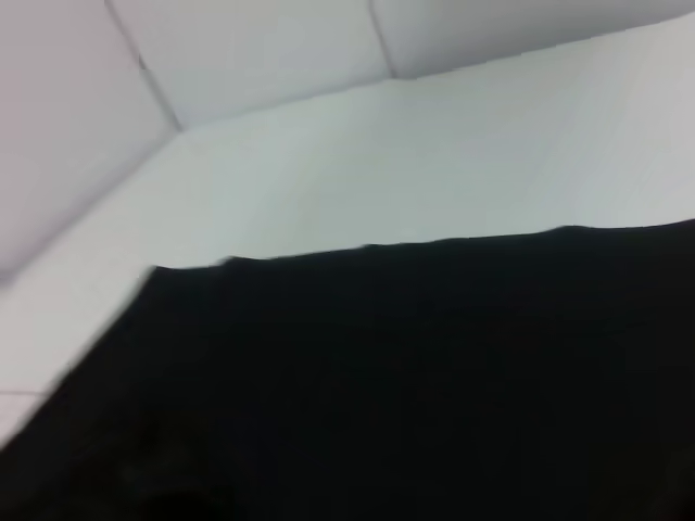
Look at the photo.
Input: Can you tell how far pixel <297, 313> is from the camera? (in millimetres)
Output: 533
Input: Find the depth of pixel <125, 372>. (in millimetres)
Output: 551
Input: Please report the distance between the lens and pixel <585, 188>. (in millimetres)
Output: 536
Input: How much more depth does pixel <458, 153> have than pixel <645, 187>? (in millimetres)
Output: 165
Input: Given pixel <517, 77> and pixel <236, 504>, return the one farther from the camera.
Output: pixel <517, 77>
